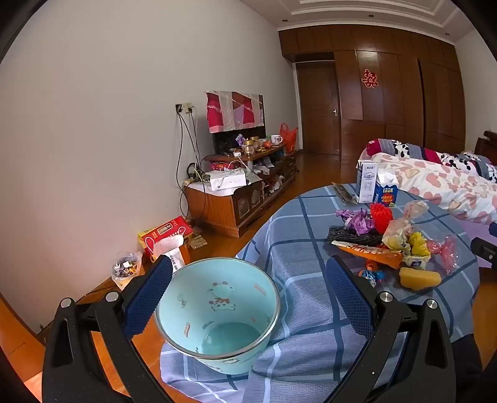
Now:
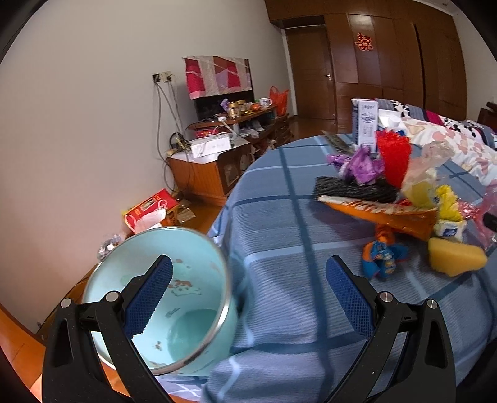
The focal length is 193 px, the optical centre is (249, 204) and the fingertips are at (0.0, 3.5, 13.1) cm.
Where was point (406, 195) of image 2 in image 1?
[384, 243]
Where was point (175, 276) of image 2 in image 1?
[216, 294]
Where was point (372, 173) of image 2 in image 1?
[366, 229]
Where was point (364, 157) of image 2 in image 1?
[361, 218]
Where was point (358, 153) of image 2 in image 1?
[358, 214]
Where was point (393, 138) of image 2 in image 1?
[380, 209]
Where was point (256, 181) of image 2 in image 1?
[286, 227]
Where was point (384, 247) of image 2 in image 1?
[369, 272]
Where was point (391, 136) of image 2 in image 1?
[379, 207]
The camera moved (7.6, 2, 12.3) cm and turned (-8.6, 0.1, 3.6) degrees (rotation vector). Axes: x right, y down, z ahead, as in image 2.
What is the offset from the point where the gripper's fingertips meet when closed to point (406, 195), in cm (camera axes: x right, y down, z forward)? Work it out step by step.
Match in image 1: (384, 243)
Lens distortion: too large to triangulate
Depth by eye ≈ 13.6 cm
Right of the camera ≈ 14.9 cm
Down from the camera ≈ -0.8 cm
Offset = (right, down, depth) - fingertips = (14.9, -0.8, 13.6) - (0.0, 3.5, 13.1) = (14.9, -4.3, 0.5) cm
Between the fingers? no
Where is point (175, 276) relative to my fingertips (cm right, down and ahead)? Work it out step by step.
Match in image 1: (216, 294)
Lens distortion: too large to triangulate
Depth by eye ≈ 33.2 cm
Right of the camera ≈ -14.2 cm
Down from the camera ≈ 13.9 cm
Offset = (right, down, depth) - fingertips = (-14.2, 13.9, 33.2) - (0.0, 3.5, 13.1) = (-14.2, 10.4, 20.1) cm
Between the fingers? no
